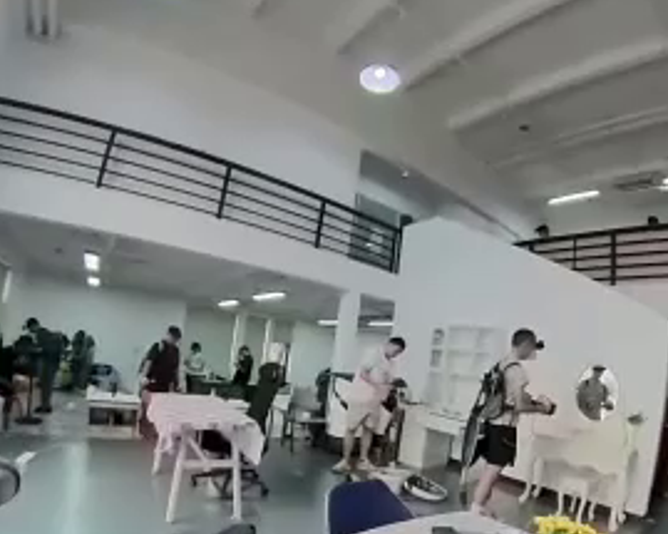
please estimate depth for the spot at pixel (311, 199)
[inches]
227.0 inches
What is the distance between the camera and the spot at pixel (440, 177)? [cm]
732.6 centimeters
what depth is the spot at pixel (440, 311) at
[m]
5.239 meters
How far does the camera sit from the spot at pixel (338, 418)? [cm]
449.1 centimeters
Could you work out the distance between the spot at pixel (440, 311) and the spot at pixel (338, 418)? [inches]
82.8 inches
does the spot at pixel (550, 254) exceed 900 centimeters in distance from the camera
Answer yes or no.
no
